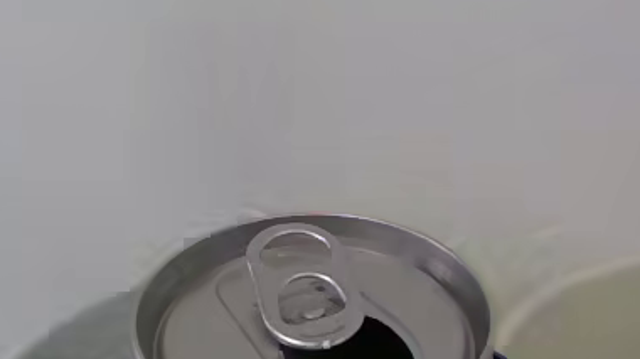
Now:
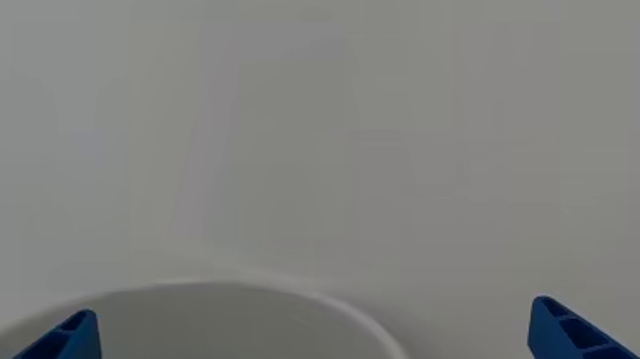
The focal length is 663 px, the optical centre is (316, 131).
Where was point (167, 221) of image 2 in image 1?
[146, 210]
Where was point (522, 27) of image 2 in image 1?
[350, 27]
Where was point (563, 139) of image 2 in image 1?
[391, 95]
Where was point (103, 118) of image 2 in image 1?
[85, 143]
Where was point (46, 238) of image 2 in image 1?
[58, 243]
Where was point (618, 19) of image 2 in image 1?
[405, 12]
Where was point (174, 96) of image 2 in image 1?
[133, 117]
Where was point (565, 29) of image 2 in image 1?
[375, 24]
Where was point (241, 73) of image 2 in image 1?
[176, 91]
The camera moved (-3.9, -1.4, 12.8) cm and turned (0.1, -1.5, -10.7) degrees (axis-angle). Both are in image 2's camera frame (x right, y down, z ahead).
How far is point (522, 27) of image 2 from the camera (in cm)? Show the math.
Same point in image 1: (350, 27)
Lens distortion: small
With the camera's turn undone = (350, 27) rotated by (-0.1, 1.5, 10.7) degrees = (386, 38)
Disparity in x = 386 − 522 = -136 px
Pixels from centre = 386 − 316 = 70 px
Depth = (focal length × move right − pixels from centre × move ahead) ÷ disparity = (663 × (-3.9) − 70 × 12.8) ÷ (-136) = (-2585.7 − 896) ÷ (-136) = -3481.7 ÷ (-136) = 25.6 cm
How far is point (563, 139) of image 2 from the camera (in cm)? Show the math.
Same point in image 1: (391, 95)
Lens distortion: small
With the camera's turn undone = (391, 95) rotated by (-0.1, 1.5, 10.7) degrees = (414, 112)
Disparity in x = 414 − 563 = -149 px
Pixels from centre = 414 − 316 = 98 px
Depth = (focal length × move right − pixels from centre × move ahead) ÷ disparity = (663 × (-3.9) − 98 × 12.8) ÷ (-149) = (-2585.7 − 1254.4) ÷ (-149) = -3840.1 ÷ (-149) = 25.8 cm
